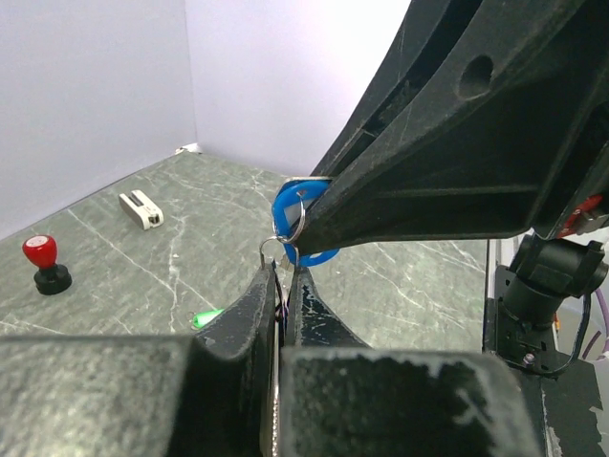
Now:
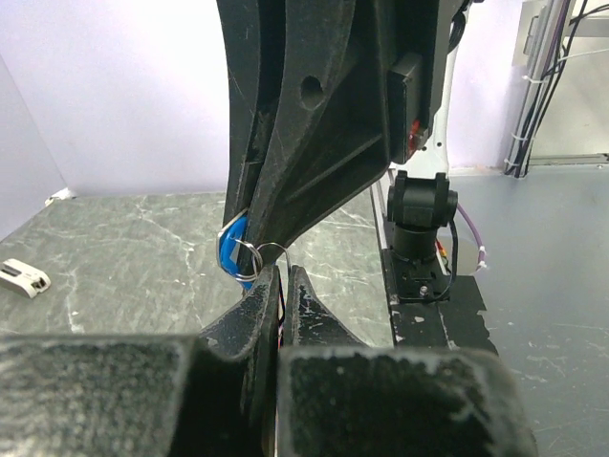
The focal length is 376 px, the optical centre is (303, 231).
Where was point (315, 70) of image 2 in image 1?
moved
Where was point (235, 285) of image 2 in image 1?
[326, 281]
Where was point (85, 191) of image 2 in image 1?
[211, 151]
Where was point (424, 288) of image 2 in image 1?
[529, 356]
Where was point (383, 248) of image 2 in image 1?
[490, 297]
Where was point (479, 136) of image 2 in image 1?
out of view
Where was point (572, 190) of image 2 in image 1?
out of view
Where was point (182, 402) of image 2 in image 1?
on the gripper
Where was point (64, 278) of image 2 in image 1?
[174, 222]
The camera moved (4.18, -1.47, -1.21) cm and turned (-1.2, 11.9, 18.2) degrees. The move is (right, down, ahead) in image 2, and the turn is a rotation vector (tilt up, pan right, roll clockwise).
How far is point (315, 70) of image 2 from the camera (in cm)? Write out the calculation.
In image 1: it moved, so can't triangulate
Estimated depth ~ 10.7 cm
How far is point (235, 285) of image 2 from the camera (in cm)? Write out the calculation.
In image 1: (326, 281)
Lens distortion: small
Corrected for the turn = (326, 281) rotated by (1.2, -11.9, -18.2) degrees = (262, 276)
Disparity in x = 262 - 235 = 27 px
Pixels from centre = 262 - 303 = -41 px
Depth = (focal length * move right - pixels from centre * move ahead) / disparity = (376 * 4.18 - (-41) * (-1.21)) / 27 = (1571.68 - 49.61) / 27 = 1522.07 / 27 = 56.4 cm
